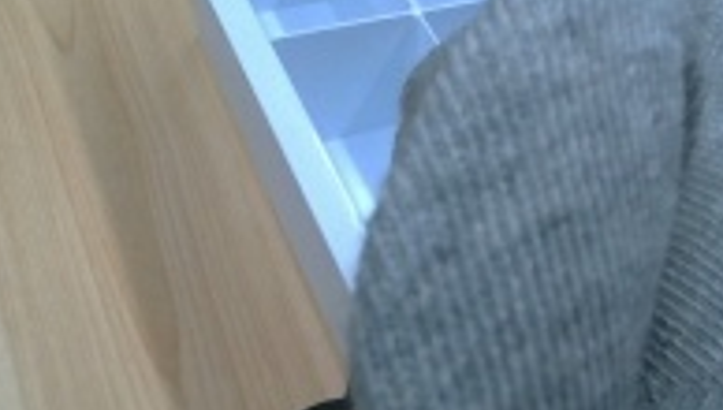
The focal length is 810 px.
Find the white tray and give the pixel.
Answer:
(244, 87)

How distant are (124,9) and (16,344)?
0.477ft

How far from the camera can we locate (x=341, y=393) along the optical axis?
9.60 inches

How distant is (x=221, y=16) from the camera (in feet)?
0.71

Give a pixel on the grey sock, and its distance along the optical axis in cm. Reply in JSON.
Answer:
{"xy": [568, 255], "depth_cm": 5.5}

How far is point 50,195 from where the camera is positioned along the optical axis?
280 mm

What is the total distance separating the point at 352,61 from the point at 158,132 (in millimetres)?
75

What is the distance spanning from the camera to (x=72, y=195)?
0.920 feet

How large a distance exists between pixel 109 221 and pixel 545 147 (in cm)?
23.9

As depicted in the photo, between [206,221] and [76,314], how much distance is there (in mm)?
49

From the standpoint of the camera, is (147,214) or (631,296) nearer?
(631,296)

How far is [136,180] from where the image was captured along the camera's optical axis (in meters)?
0.29

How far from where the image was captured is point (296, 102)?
0.20 m

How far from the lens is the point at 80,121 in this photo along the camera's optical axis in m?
0.30

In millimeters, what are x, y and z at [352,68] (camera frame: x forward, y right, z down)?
(278, -2, -45)

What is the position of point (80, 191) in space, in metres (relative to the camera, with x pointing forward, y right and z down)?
(0.282, -0.089, -0.004)

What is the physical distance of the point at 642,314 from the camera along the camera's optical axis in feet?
0.20
